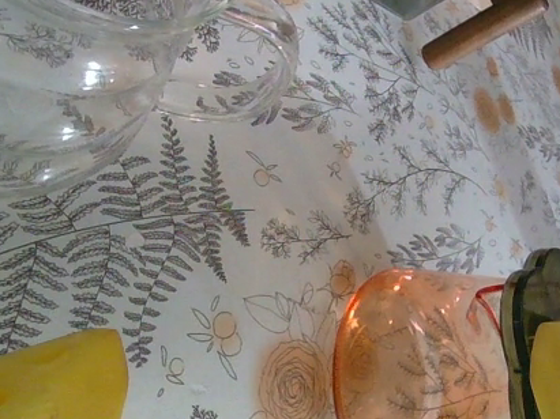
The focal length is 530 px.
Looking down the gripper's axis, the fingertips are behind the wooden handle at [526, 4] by 0.25 metres.
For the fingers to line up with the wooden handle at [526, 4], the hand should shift 0.12 metres to the right.
